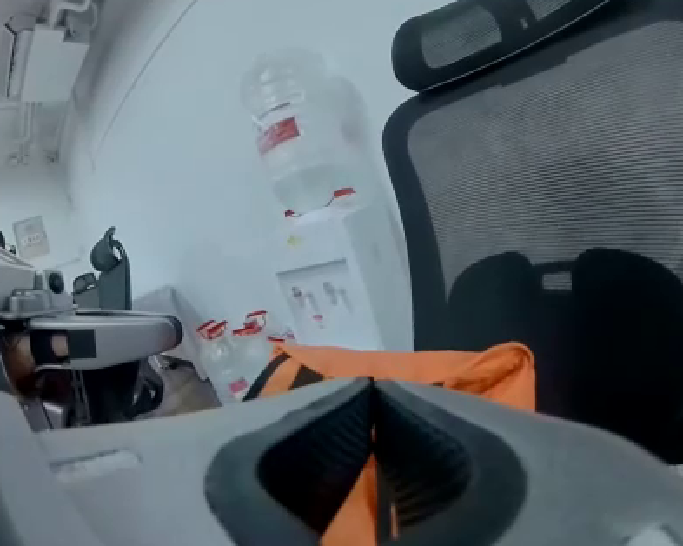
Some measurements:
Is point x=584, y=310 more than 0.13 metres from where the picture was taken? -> Yes
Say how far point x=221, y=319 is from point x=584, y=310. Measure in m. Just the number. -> 1.681
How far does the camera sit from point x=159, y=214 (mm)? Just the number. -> 1575
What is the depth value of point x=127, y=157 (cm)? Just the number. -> 162.1
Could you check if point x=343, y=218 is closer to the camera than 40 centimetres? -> No
